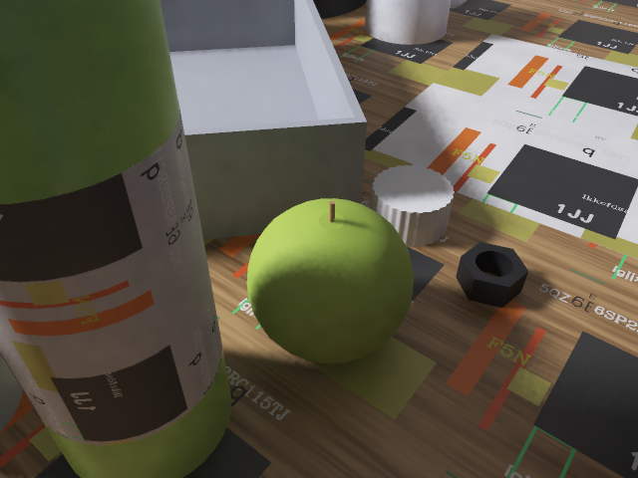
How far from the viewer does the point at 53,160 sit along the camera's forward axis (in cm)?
12.3

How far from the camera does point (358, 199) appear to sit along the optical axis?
13.43 inches

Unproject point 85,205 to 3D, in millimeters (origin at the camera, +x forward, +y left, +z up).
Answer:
(133, 57, 8)

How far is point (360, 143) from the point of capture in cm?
31.4

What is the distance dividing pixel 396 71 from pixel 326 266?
1.172 ft

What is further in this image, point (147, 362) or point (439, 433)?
point (439, 433)

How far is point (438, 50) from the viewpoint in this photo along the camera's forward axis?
1.869 feet

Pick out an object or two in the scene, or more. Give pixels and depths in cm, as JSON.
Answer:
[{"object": "cap", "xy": [414, 202], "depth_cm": 32.9}]

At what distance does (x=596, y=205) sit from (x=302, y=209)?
0.757ft

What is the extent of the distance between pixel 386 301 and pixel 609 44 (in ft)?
1.668

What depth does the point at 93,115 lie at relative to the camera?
12.3 cm

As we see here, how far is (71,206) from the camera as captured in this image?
13.1 cm

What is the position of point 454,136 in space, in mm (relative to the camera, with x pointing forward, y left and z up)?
(438, -109, 82)

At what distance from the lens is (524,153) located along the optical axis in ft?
1.377

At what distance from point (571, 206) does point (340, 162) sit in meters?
0.168

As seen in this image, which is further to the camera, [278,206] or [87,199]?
[278,206]

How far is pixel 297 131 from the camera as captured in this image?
30.3cm

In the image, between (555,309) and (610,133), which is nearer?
(555,309)
